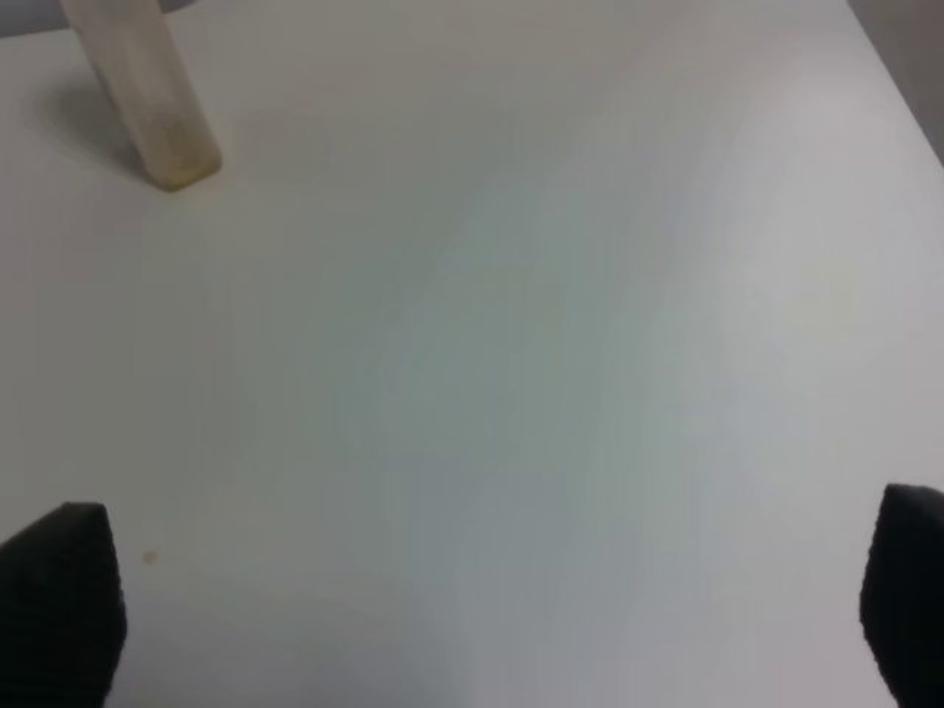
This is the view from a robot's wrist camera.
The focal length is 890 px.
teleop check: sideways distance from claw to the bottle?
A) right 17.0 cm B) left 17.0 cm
B) left 17.0 cm
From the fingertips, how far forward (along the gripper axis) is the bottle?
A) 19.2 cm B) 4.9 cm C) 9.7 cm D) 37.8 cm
D) 37.8 cm
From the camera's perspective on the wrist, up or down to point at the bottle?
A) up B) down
A) up
